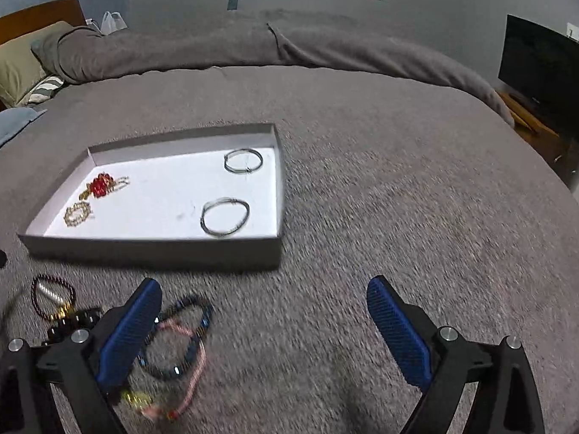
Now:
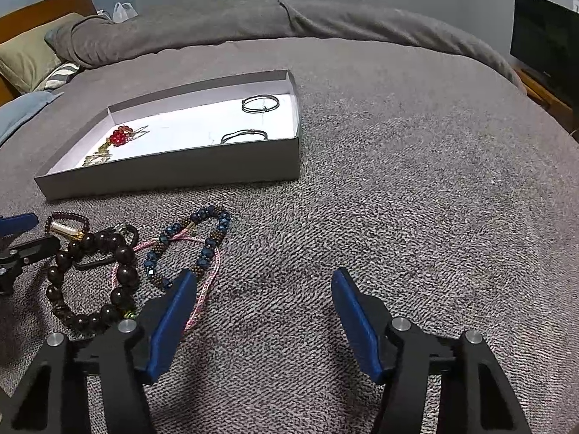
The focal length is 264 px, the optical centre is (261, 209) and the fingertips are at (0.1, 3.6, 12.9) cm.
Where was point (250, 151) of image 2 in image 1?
[232, 247]
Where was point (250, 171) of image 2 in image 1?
[231, 261]
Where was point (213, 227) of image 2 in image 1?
[197, 319]
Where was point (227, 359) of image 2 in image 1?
[215, 433]
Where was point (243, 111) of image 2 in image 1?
[225, 169]
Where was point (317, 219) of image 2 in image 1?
[295, 319]
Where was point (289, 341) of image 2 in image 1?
[267, 422]
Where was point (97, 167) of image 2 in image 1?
[79, 242]
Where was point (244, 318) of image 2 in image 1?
[229, 405]
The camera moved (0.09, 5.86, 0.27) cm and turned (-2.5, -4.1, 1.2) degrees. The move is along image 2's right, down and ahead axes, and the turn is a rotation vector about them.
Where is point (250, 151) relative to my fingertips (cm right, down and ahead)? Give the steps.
Same point in image 1: (232, 247)
Lens distortion: small
With the camera's turn undone = (232, 247) rotated by (2.5, 4.1, -1.2) degrees = (252, 236)
Disparity in y = 236 - 151 = 85 px
Pixels from centre = 236 - 209 = 27 px
Depth = (focal length * move down - pixels from centre * move ahead) / disparity = (264 * 5.86 - 27 * 0.27) / 85 = (1547.04 - 7.29) / 85 = 1539.75 / 85 = 18.1 cm
Right of the camera = (x - centre x) * depth / focal length = (250 - 261) * 18.1 / 264 = -0.8 cm
Down from the camera = (y - centre y) * depth / focal length = (151 - 209) * 18.1 / 264 = -4.0 cm
From the fingertips = (right, down, depth) - fingertips = (-0.8, -4.0, 18.1) - (0.1, 3.6, 12.9) = (-0.9, -7.6, 5.2) cm
If I closed now, would that point be between the fingertips? no
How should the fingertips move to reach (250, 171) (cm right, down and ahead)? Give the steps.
Same point in image 1: (231, 261)
Lens distortion: small
With the camera's turn undone = (231, 261) rotated by (2.5, 4.1, -1.2) degrees = (251, 249)
Disparity in y = 249 - 171 = 78 px
Pixels from centre = 249 - 209 = 40 px
Depth = (focal length * move down - pixels from centre * move ahead) / disparity = (264 * 5.86 - 40 * 0.27) / 78 = (1547.04 - 10.8) / 78 = 1536.24 / 78 = 19.7 cm
Right of the camera = (x - centre x) * depth / focal length = (250 - 261) * 19.7 / 264 = -0.8 cm
Down from the camera = (y - centre y) * depth / focal length = (171 - 209) * 19.7 / 264 = -2.8 cm
From the fingertips = (right, down, depth) - fingertips = (-0.8, -2.8, 19.7) - (0.1, 3.6, 12.9) = (-0.9, -6.4, 6.8) cm
If I closed now, would that point be between the fingertips? no
